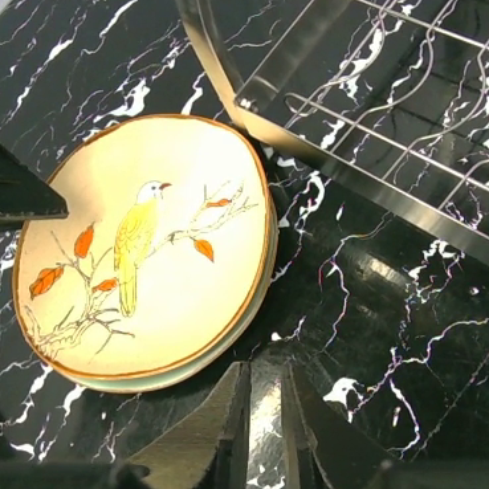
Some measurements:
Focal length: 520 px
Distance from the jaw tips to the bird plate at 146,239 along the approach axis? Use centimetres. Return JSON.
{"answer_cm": 19.5}
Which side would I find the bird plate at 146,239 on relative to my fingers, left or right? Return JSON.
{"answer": "left"}
